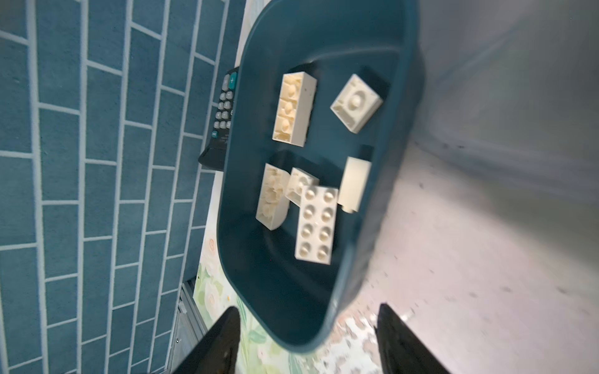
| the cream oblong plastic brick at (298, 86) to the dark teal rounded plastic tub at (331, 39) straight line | 47 mm. |
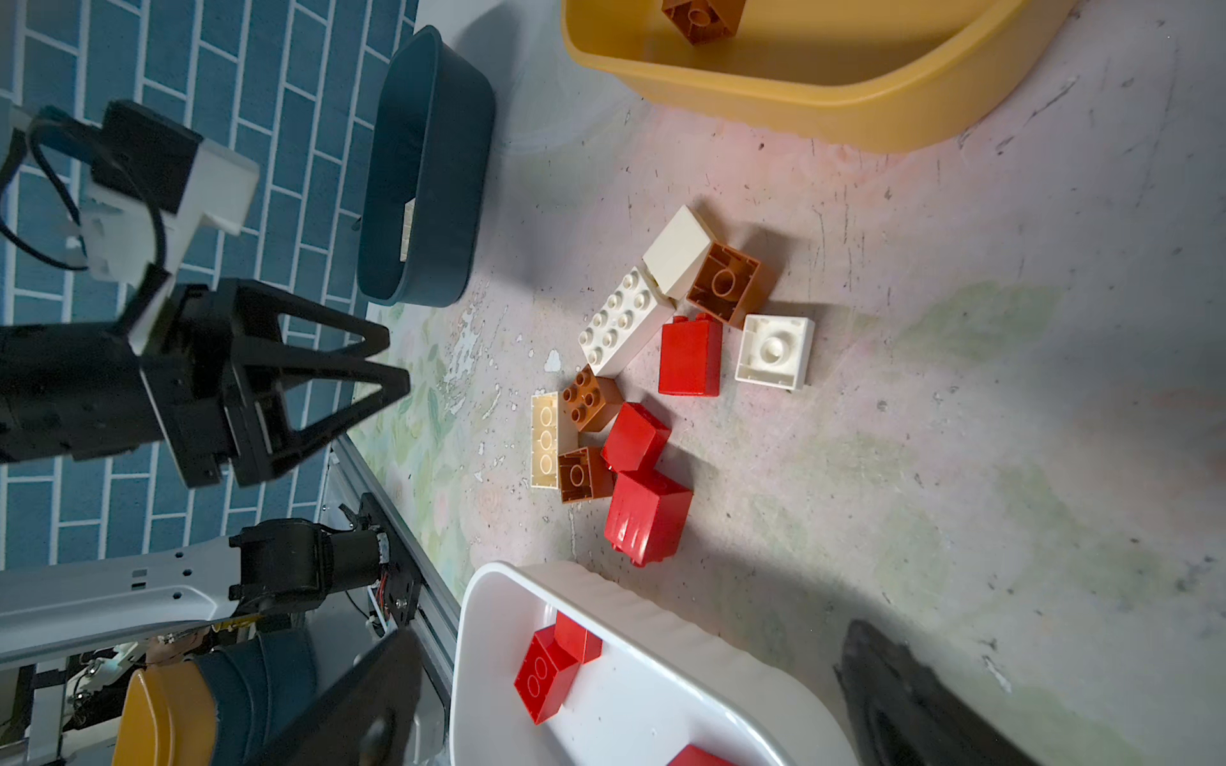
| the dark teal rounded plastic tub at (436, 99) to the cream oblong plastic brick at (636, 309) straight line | 281 mm. |
